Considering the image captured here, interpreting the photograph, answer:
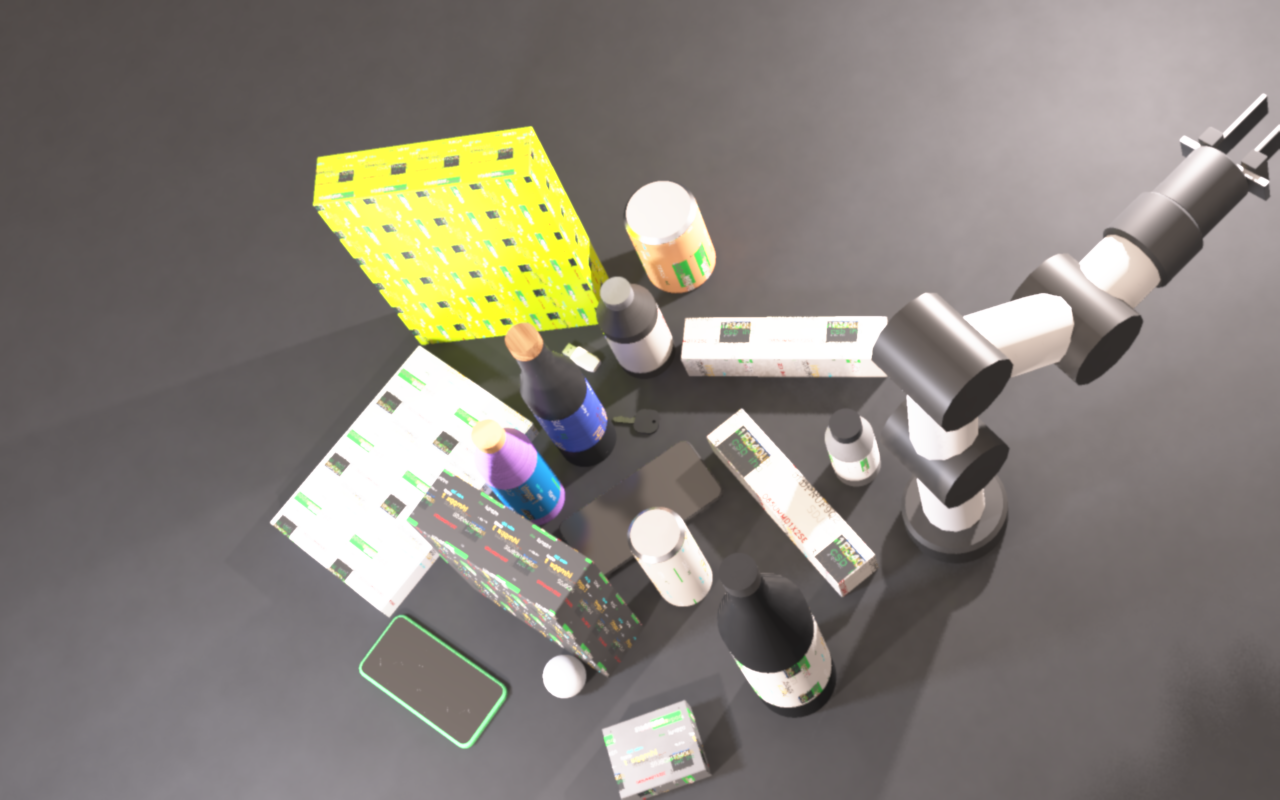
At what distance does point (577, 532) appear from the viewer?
5.286 ft

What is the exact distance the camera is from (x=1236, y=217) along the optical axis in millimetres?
1599

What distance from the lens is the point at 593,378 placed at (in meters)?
1.689

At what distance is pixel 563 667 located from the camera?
1.523 metres

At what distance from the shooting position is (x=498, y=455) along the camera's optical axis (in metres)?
1.512

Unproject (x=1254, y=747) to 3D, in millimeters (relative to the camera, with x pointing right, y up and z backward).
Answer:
(522, -295, -1391)

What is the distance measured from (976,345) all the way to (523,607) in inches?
19.12

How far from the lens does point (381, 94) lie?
6.276ft

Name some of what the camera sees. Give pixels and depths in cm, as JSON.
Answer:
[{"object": "USB stick", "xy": [582, 357], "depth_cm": 169.4}, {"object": "bottle", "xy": [852, 448], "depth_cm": 150.4}]

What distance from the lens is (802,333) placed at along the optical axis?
1609mm

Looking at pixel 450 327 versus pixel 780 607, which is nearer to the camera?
pixel 780 607

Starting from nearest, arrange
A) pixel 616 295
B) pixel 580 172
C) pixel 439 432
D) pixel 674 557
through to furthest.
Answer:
pixel 674 557 < pixel 616 295 < pixel 439 432 < pixel 580 172

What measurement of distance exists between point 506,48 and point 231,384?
500mm

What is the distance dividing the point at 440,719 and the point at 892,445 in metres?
0.515

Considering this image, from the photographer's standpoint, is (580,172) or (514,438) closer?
(514,438)

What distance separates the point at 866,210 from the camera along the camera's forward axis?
1.698 meters

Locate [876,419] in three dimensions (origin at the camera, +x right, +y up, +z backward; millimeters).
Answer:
(231, -19, -1597)

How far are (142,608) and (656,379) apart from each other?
1.915 feet
